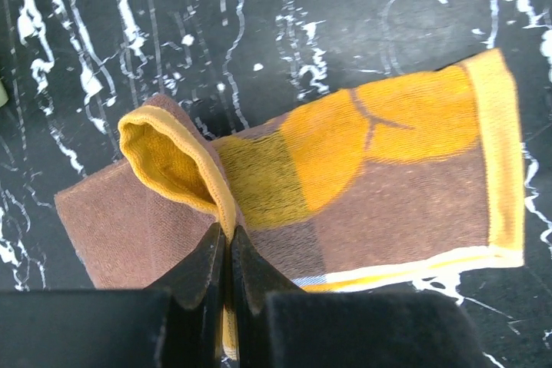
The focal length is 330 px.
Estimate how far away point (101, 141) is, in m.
0.249
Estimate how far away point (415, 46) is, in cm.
18.2
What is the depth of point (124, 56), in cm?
22.4
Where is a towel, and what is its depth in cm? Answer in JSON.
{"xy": [369, 187], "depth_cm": 20.4}
